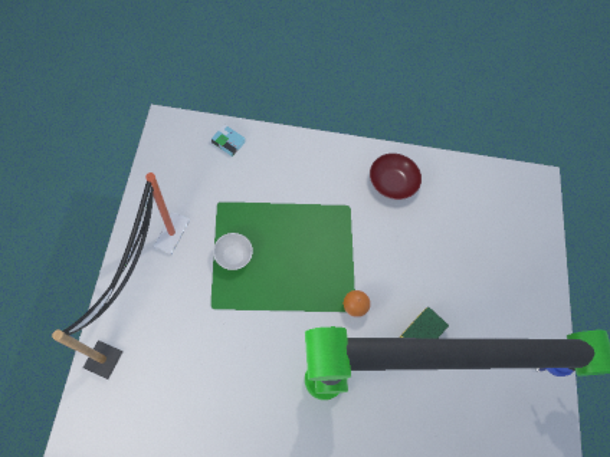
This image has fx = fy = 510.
### Depth-wise, which is further back, the spot at pixel (0, 322) or the sponge at (426, 325)?
The spot at pixel (0, 322) lies farther out.

### Depth-wise, which is further back, the bowl at (396, 176) or the spot at pixel (337, 401)?
The bowl at (396, 176) lies farther out.

### Depth-wise, which is further back, the spot at pixel (560, 365) or the spot at pixel (174, 217)?
The spot at pixel (174, 217) lies farther out.

### Depth-wise, which is further back, the spot at pixel (115, 295) or the spot at pixel (252, 197)?
The spot at pixel (252, 197) lies farther out.

### Depth-wise, which is further back, the spot at pixel (125, 151) or the box at (228, 140)?
The spot at pixel (125, 151) lies farther out.

